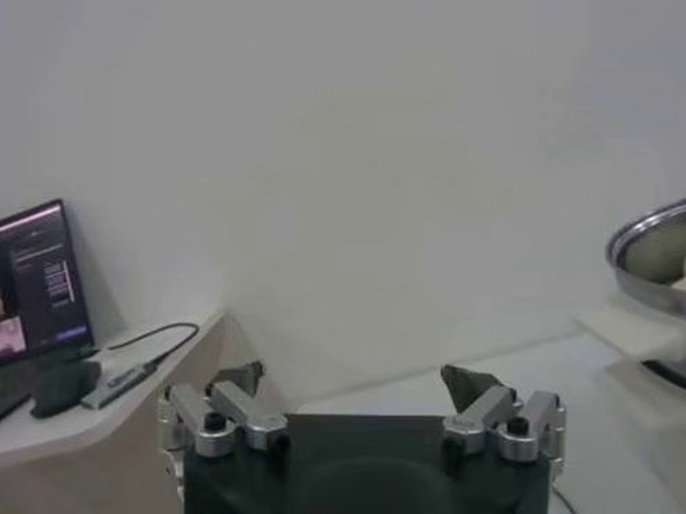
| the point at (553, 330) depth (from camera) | 70 centimetres |
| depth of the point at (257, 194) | 71 centimetres |
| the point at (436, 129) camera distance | 67 centimetres |
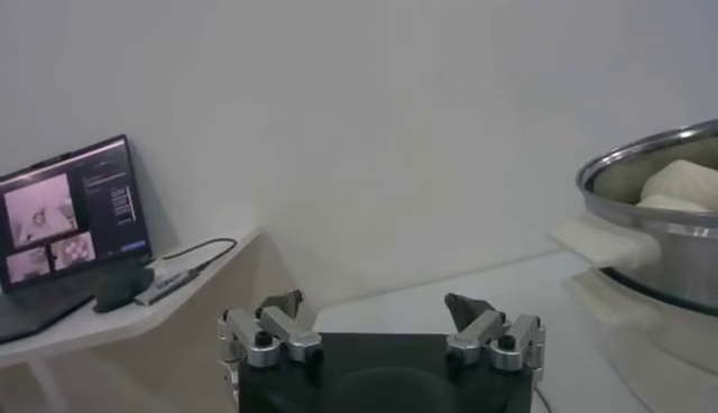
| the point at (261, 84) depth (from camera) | 67 centimetres |
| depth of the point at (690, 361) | 28 centimetres |
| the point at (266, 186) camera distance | 72 centimetres |
